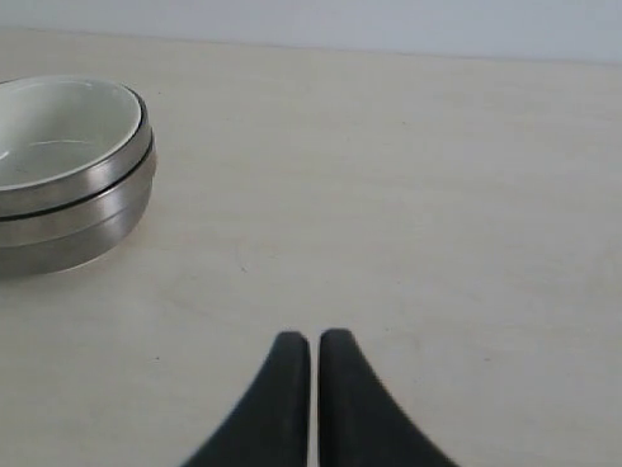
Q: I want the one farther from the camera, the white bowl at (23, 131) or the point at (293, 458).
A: The white bowl at (23, 131).
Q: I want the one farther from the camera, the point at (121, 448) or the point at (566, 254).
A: The point at (566, 254).
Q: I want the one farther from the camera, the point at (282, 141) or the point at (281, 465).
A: The point at (282, 141).
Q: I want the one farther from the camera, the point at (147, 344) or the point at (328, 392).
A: The point at (147, 344).
